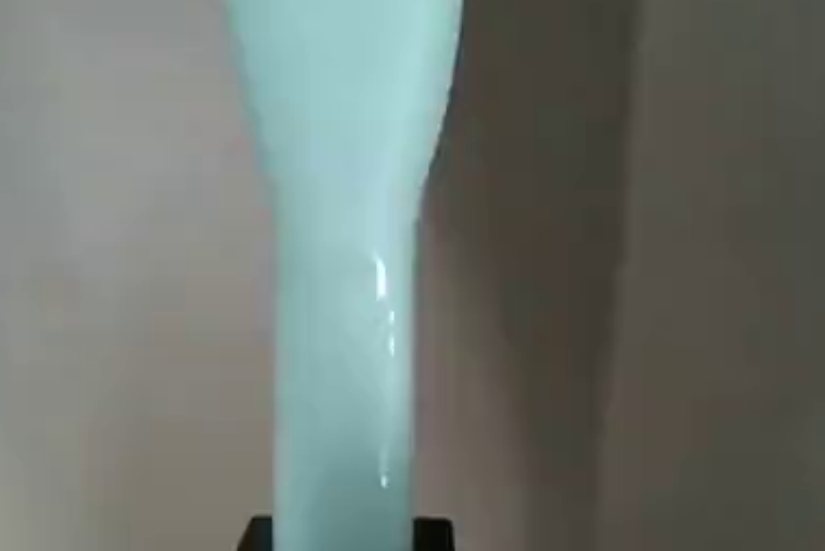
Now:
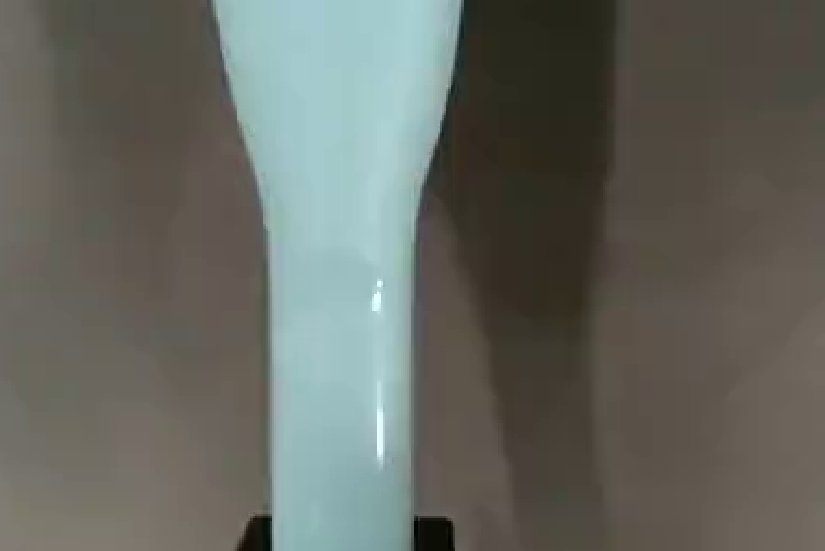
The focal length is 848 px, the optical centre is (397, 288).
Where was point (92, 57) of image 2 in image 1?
[600, 243]
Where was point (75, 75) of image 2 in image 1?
[582, 253]
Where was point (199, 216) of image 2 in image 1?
[640, 359]
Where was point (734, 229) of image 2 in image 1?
out of view
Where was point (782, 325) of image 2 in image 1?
out of view
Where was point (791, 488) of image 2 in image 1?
out of view
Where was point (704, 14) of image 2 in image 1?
out of view
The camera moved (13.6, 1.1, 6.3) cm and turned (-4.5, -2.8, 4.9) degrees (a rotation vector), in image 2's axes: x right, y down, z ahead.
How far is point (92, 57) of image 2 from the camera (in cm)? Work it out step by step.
Match in image 1: (600, 243)
Lens distortion: small
With the camera's turn undone = (600, 243) rotated by (4.5, 2.8, -4.9) degrees = (639, 155)
Disparity in x = 639 - 92 = 547 px
Pixels from centre = 639 - 397 = 242 px
Depth = (focal length * move right - pixels from centre * move ahead) / disparity = (848 * 13.6 - 242 * 6.3) / 547 = (11532.8 - 1524.6) / 547 = 10008.2 / 547 = 18.3 cm
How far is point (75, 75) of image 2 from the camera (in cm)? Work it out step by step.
Match in image 1: (582, 253)
Lens distortion: small
With the camera's turn undone = (582, 253) rotated by (4.5, 2.8, -4.9) degrees = (621, 167)
Disparity in x = 621 - 75 = 546 px
Pixels from centre = 621 - 397 = 224 px
Depth = (focal length * move right - pixels from centre * move ahead) / disparity = (848 * 13.6 - 224 * 6.3) / 546 = (11532.8 - 1411.2) / 546 = 10121.6 / 546 = 18.5 cm
